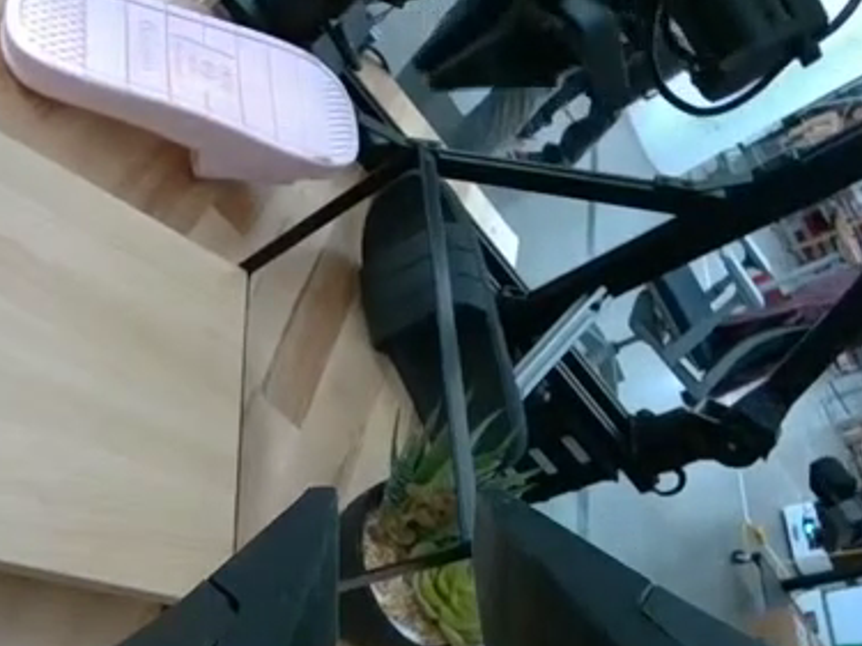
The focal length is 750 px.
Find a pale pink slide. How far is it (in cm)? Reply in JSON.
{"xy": [134, 58], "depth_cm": 43.9}
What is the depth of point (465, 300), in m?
0.54
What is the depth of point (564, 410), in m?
0.83
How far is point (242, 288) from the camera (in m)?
0.43
